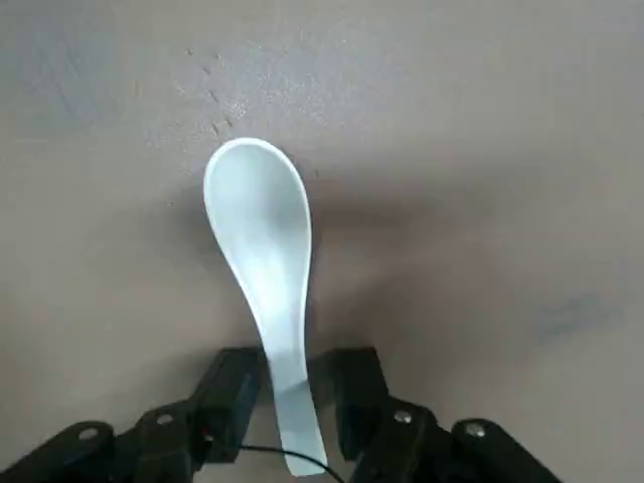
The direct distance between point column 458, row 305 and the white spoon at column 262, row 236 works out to 8cm.
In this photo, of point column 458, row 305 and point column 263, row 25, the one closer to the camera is point column 263, row 25.
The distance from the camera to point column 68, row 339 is 16cm.
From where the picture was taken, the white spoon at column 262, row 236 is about 14cm away.
